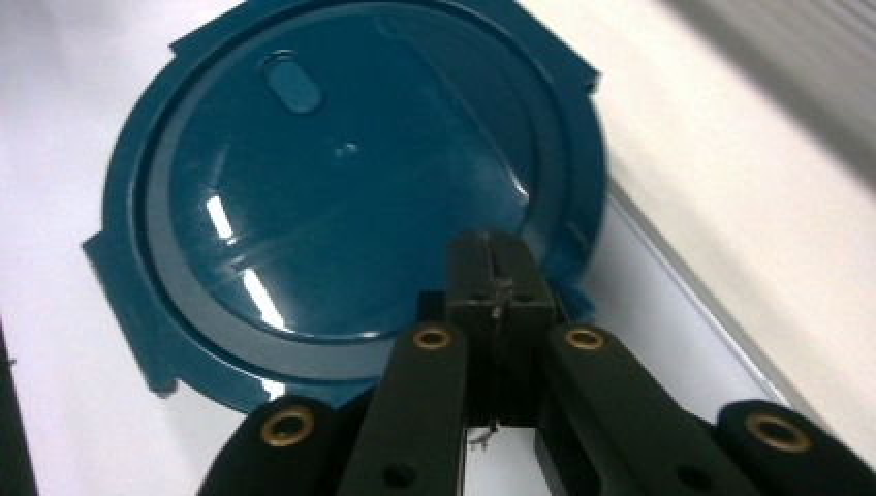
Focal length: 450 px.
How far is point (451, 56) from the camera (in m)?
0.137
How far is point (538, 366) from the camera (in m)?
0.078
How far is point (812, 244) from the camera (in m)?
0.165
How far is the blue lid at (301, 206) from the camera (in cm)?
11.9
